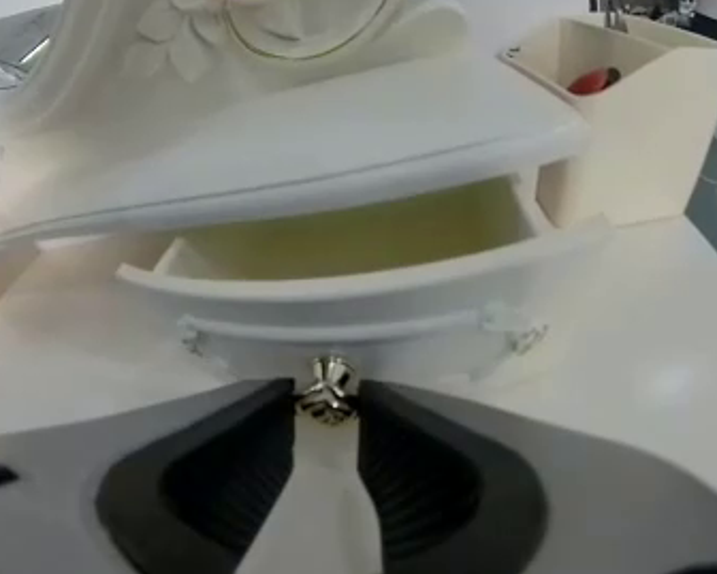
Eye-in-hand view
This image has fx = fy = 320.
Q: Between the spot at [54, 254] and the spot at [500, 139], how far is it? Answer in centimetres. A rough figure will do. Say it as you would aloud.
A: forty-nine centimetres
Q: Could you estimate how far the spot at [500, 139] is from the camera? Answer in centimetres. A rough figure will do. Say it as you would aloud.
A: nine centimetres
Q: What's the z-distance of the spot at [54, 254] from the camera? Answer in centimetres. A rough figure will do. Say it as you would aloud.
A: thirty-two centimetres
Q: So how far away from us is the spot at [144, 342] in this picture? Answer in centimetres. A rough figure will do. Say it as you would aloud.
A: twenty centimetres
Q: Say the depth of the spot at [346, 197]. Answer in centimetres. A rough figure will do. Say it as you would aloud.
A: ten centimetres
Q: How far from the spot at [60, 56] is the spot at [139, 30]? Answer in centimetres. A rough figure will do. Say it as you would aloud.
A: eight centimetres
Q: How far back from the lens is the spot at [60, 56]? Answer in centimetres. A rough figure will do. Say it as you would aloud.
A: fifteen centimetres
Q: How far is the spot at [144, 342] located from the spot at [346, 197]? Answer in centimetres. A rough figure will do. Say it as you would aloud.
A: eighteen centimetres
